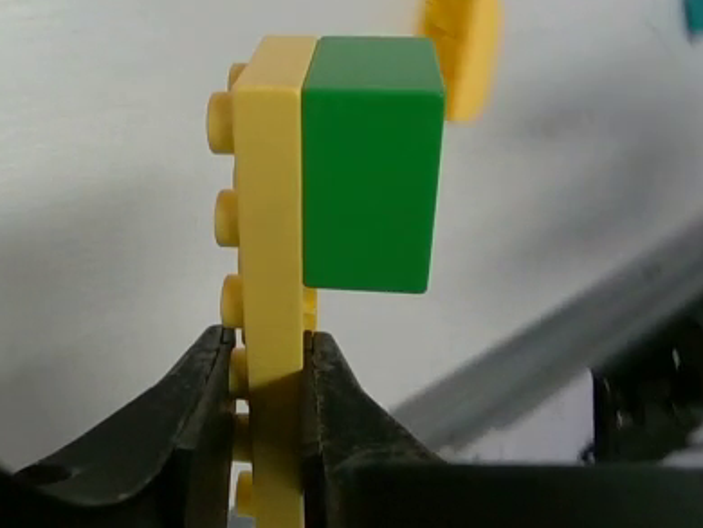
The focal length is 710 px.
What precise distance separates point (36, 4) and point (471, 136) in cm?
21.4

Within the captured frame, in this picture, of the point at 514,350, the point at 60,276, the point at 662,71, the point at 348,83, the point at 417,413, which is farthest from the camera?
the point at 662,71

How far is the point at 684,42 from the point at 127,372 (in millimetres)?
424

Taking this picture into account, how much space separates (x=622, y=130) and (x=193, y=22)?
0.30 meters

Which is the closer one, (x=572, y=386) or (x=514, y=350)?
(x=514, y=350)

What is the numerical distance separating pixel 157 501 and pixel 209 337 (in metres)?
0.07

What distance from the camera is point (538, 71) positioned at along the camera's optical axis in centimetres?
38.4

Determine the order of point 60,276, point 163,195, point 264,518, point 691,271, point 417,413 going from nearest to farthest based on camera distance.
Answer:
point 264,518 → point 60,276 → point 163,195 → point 417,413 → point 691,271

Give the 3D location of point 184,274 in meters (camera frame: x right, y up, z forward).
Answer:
(-0.062, -0.004, 0.259)

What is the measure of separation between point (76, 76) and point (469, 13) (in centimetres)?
16.4

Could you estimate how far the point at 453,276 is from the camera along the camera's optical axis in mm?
361

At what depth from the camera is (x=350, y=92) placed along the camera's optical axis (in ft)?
0.31

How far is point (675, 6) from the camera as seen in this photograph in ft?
1.54

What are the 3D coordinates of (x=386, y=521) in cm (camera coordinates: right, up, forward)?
(0.2, -1.2, 3.3)

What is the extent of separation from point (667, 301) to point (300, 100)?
0.48m

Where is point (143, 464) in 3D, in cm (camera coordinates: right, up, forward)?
(-2.3, -2.2, 7.7)

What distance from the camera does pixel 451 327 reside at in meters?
0.37

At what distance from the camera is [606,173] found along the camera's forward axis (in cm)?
44.4

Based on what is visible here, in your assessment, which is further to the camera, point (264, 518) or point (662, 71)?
point (662, 71)

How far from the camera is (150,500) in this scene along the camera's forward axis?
0.207 ft

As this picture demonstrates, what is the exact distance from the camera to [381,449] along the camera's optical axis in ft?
0.28

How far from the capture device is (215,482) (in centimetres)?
9.9

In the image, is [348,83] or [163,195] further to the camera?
[163,195]
